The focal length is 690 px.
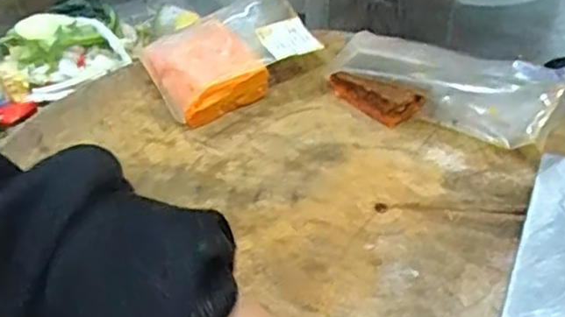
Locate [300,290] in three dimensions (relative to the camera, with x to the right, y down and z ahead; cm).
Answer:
(1.0, 7.6, 40.0)

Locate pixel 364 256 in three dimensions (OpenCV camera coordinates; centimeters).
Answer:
(4.9, 5.8, 41.5)

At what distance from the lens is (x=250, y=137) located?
498 millimetres

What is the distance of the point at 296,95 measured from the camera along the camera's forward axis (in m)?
0.521

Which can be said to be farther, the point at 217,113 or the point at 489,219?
the point at 217,113

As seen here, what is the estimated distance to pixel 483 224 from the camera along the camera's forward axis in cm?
42.7

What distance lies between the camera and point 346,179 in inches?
18.06

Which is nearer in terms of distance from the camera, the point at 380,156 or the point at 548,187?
the point at 548,187

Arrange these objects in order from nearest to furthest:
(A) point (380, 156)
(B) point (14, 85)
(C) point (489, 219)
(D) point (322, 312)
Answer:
(D) point (322, 312) → (C) point (489, 219) → (A) point (380, 156) → (B) point (14, 85)

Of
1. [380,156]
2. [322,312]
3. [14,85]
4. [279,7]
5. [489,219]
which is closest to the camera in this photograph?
[322,312]

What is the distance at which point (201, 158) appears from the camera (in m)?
0.481

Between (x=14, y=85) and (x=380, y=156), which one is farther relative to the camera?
(x=14, y=85)

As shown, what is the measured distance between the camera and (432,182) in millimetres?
454

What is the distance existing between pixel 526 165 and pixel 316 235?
5.66 inches

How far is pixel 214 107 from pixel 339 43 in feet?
0.395

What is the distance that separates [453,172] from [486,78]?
7.1cm

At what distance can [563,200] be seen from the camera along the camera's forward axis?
0.421m

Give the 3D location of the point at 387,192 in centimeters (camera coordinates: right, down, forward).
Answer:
(6.7, 2.2, 45.0)

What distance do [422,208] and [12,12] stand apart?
1.683 feet

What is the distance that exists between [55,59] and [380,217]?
0.418 metres

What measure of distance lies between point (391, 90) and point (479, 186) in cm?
9.3

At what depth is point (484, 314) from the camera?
382 millimetres

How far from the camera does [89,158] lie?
221 millimetres
